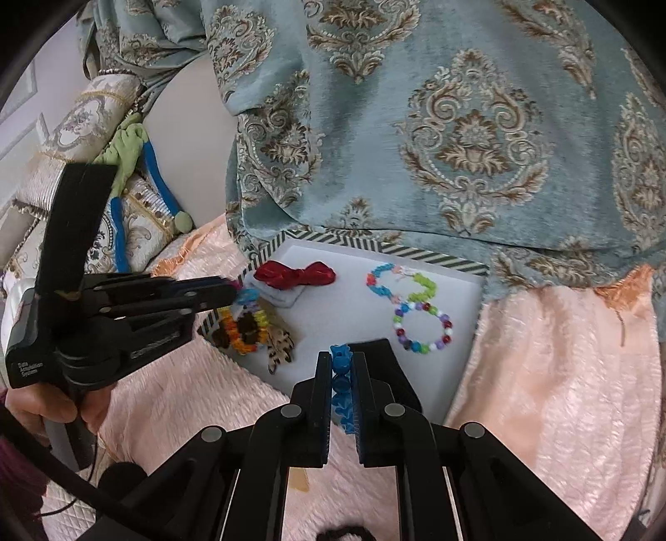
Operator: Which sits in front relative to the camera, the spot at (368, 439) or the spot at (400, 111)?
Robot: spot at (368, 439)
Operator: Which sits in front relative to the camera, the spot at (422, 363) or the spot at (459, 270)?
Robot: spot at (422, 363)
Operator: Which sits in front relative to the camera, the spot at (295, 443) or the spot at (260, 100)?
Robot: spot at (295, 443)
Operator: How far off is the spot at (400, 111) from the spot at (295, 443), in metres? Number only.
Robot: 0.378
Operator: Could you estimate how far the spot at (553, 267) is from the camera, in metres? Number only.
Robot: 0.243
